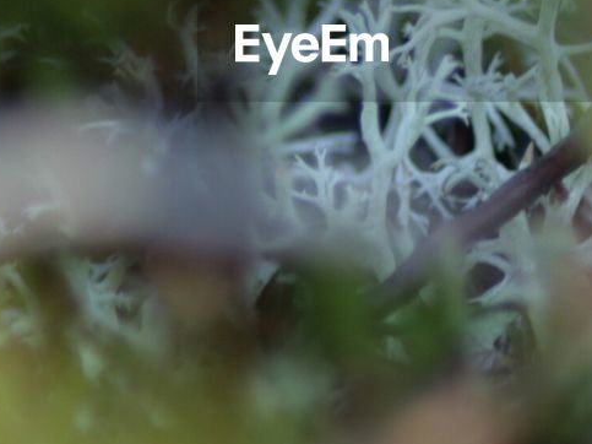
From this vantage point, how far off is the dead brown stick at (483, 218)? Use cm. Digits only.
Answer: 23.6
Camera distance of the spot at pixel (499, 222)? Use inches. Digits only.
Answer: 9.3
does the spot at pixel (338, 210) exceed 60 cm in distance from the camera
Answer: no
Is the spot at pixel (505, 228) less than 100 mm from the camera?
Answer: no
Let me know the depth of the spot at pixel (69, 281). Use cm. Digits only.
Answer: 24.4
